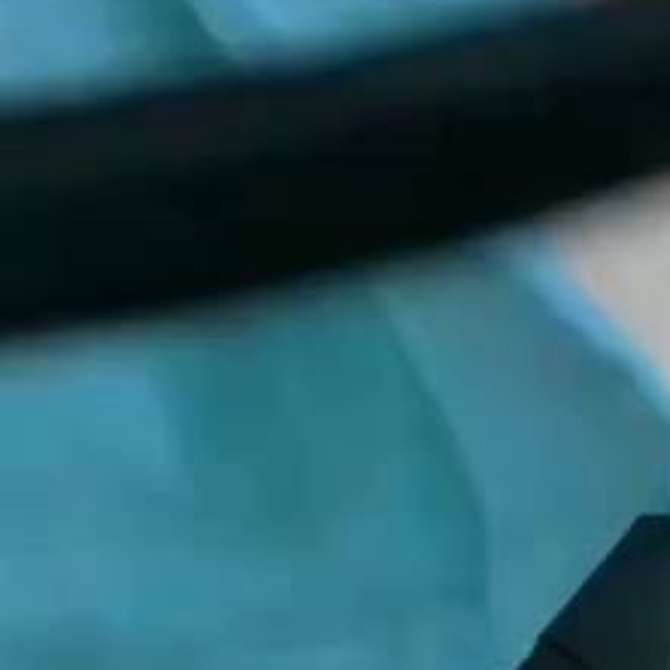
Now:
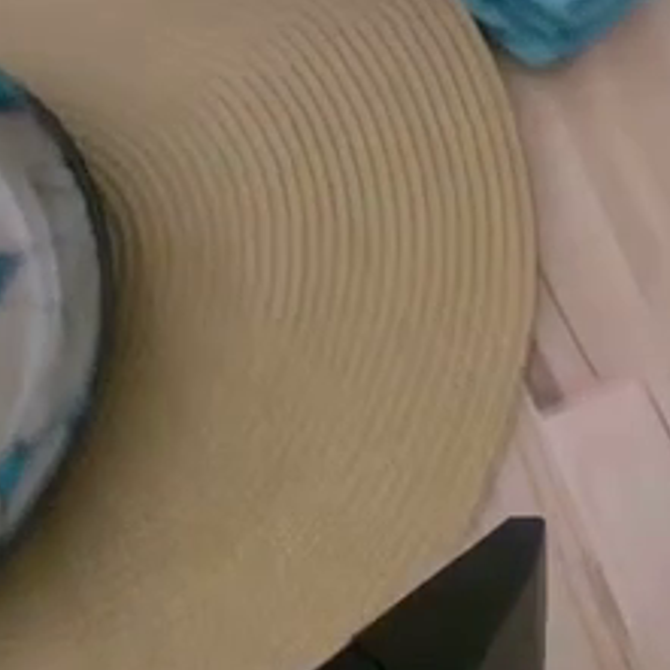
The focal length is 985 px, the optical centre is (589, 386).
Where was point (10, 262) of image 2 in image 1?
out of view
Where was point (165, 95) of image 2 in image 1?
out of view
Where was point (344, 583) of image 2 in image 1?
out of view
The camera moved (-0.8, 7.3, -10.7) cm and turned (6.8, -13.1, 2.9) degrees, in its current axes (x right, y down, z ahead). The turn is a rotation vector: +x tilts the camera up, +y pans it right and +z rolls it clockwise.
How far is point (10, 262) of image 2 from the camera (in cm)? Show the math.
Match in image 1: out of view, so can't triangulate
Estimated depth ≈ 31.3 cm
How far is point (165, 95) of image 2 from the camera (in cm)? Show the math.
Match in image 1: out of view, so can't triangulate
Estimated depth ≈ 33.9 cm
